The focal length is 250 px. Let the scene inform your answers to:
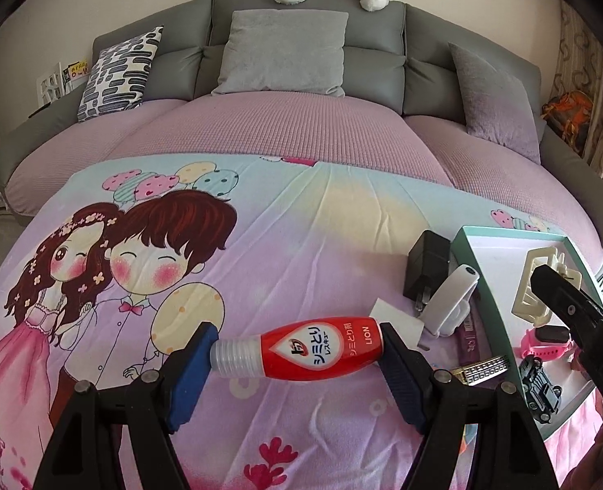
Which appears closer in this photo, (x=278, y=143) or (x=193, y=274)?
(x=193, y=274)

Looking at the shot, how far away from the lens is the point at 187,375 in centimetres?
7.4

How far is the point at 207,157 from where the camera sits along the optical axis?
351mm

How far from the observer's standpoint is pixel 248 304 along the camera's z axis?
0.188 metres

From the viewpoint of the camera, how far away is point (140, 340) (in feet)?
0.515

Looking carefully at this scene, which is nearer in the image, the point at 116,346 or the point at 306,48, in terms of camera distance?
the point at 116,346

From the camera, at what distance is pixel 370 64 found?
696 millimetres

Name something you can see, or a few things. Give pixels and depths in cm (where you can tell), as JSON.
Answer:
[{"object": "white curved band", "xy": [454, 294]}, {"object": "red bottle", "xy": [315, 353], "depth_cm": 9.5}, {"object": "black plug adapter", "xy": [425, 265], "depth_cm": 18.3}, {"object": "flat white square block", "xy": [396, 317], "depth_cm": 16.5}]

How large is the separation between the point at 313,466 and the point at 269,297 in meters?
0.130

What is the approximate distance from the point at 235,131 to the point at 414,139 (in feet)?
1.282

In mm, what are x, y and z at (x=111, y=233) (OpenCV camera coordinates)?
(-210, -17, 222)

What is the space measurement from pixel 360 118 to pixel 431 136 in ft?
0.824

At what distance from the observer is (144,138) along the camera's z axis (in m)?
0.439

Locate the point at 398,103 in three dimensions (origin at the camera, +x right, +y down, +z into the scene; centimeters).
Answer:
(35.4, -52.1, 77.0)

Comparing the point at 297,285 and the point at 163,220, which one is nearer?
the point at 297,285

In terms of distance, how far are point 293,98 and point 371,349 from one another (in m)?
0.664

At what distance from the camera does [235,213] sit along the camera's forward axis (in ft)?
0.840

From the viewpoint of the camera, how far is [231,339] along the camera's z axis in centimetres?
10.1
